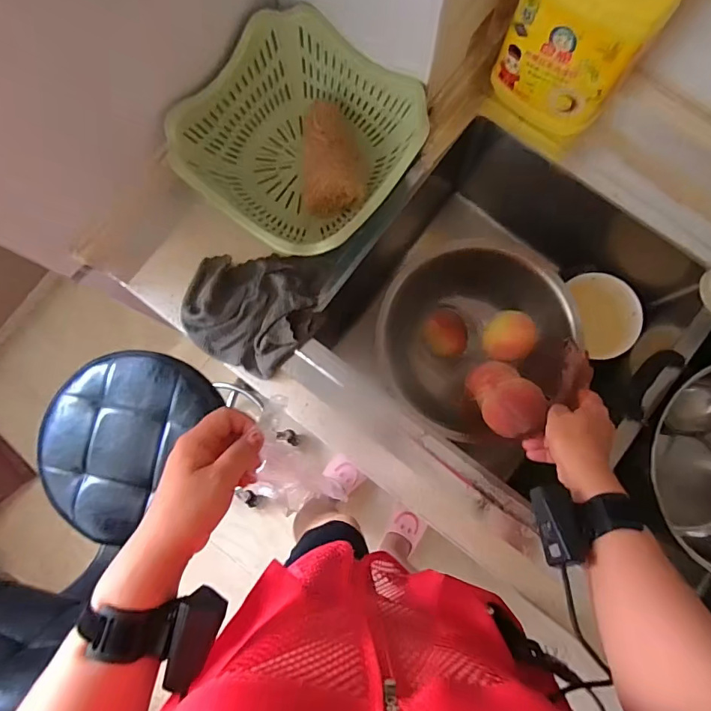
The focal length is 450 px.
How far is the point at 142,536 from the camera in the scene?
0.337 meters

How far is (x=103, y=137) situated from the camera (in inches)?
21.59

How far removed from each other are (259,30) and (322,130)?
13.9 cm

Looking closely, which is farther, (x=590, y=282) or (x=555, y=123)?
(x=590, y=282)

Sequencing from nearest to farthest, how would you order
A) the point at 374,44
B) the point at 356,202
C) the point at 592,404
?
the point at 592,404 < the point at 356,202 < the point at 374,44

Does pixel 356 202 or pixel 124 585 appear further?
pixel 356 202

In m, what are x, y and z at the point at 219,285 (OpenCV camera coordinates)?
(-0.173, -0.089, 0.585)

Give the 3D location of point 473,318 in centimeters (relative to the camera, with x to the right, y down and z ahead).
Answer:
(18.9, -5.7, 72.7)

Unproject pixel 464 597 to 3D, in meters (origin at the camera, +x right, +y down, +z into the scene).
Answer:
(0.104, 0.231, 0.419)

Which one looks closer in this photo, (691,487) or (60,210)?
(60,210)

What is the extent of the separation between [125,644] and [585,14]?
674mm

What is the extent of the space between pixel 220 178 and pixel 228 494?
402mm

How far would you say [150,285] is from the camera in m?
0.608

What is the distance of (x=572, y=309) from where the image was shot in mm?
659

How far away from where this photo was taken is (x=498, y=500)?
54.4 centimetres

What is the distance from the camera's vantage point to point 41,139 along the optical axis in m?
0.505

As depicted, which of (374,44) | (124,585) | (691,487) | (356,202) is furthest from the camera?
(691,487)

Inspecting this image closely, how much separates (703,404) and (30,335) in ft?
5.697

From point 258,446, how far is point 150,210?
1.307 ft

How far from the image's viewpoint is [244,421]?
402 mm

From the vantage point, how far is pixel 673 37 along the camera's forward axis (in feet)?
1.728

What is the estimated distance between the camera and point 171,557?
13.36 inches

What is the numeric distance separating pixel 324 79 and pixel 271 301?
11.57 inches
